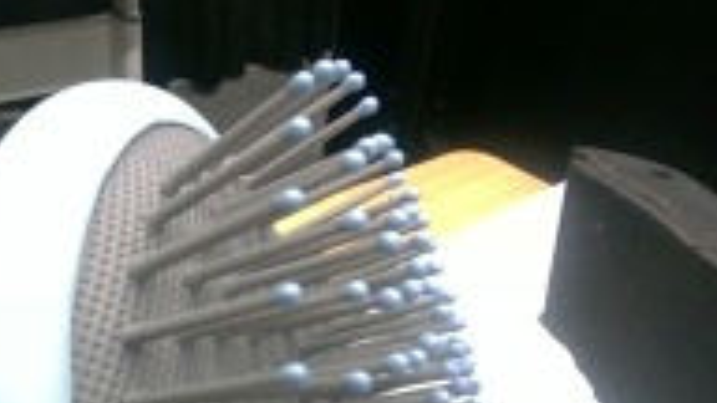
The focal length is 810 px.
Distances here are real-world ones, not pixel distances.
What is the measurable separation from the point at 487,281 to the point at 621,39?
1.015 m

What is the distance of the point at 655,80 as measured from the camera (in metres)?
1.321

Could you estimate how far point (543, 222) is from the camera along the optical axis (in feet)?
1.673

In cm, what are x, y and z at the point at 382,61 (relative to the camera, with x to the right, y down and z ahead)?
(4.0, -26.0, 155.8)

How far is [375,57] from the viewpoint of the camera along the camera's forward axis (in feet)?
5.090

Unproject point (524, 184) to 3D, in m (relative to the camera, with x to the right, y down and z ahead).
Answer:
(0.113, -0.011, 0.584)

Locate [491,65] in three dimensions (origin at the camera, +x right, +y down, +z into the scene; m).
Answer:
(0.238, -0.249, 1.560)

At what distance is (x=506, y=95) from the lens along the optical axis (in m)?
1.544

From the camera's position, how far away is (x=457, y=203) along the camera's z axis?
545mm

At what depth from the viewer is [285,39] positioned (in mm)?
2439

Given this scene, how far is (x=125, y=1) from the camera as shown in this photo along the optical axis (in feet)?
5.333

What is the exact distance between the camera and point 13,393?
0.073 m

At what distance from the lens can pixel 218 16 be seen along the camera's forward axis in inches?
88.00
